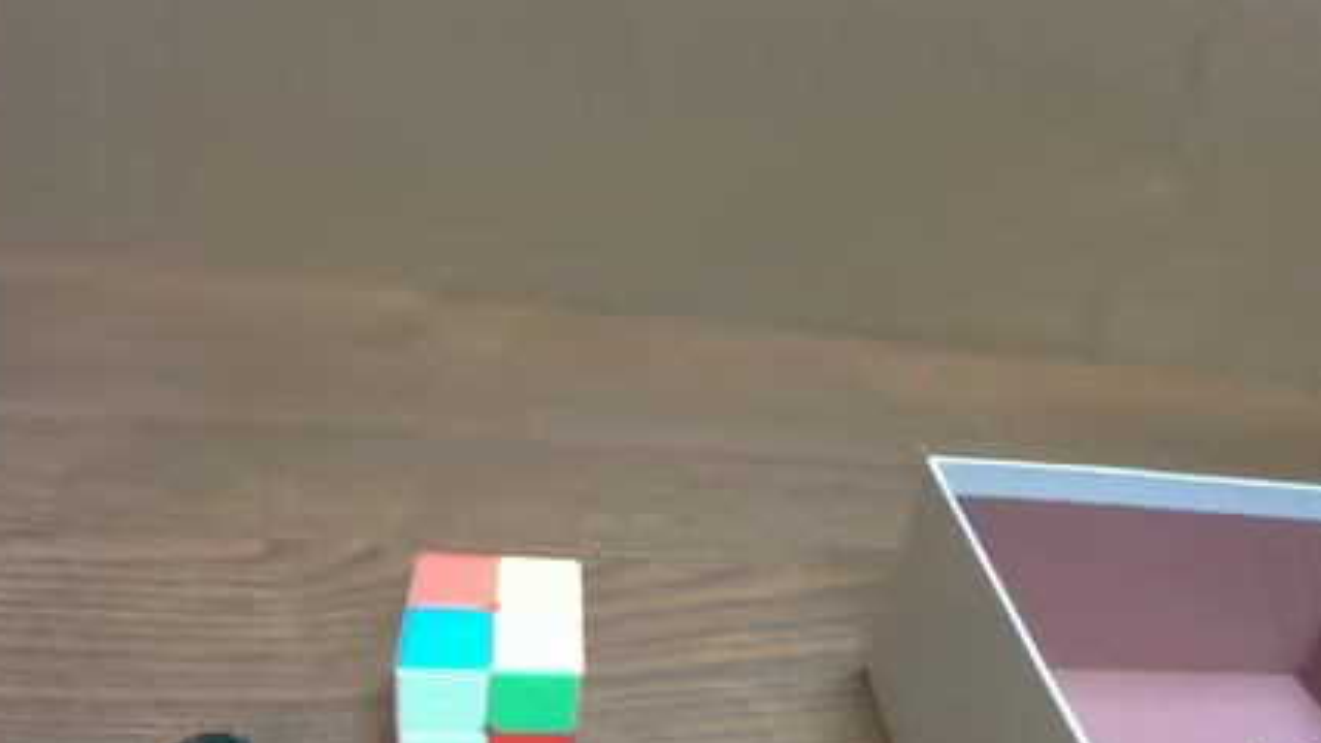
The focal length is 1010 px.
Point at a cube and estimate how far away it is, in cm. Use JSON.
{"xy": [490, 630], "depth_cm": 28.2}
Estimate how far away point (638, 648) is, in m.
0.360
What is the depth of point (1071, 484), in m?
0.347
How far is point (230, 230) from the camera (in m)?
0.555
